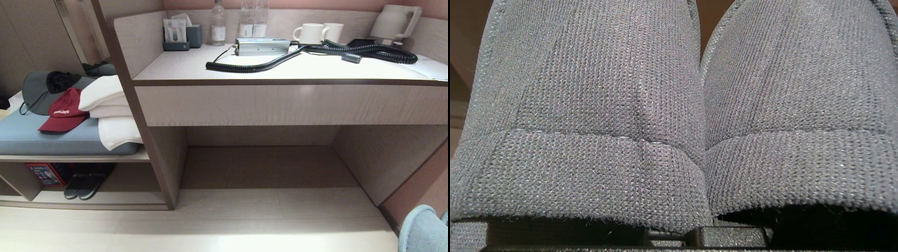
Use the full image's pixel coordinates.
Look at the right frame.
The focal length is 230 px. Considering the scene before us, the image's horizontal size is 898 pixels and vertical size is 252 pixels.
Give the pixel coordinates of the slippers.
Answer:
[674, 115]

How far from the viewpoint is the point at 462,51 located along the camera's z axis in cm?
63.5
